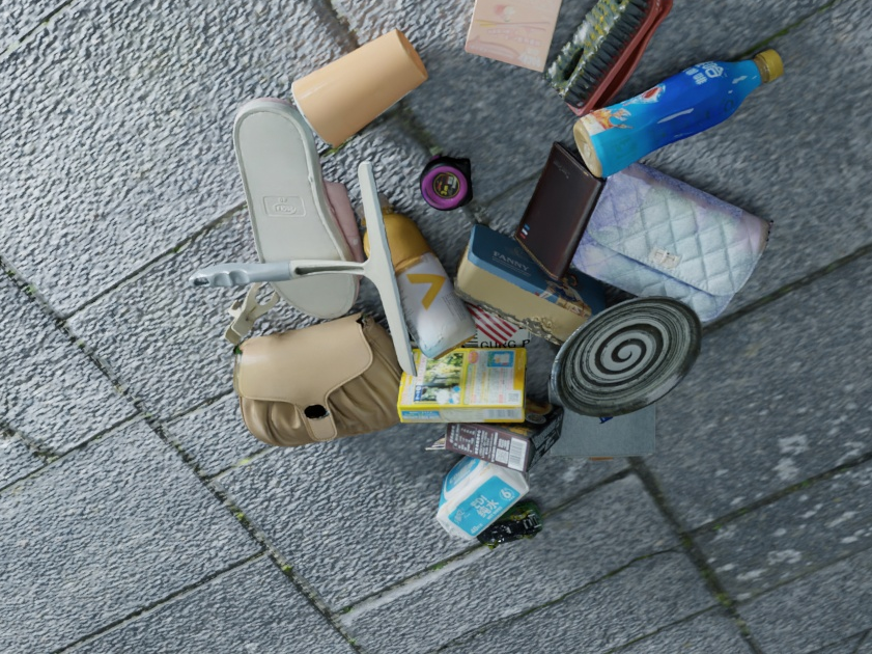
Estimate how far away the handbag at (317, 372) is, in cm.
111.1
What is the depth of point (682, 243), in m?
0.99
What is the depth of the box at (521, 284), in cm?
105.3
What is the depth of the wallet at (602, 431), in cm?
115.7
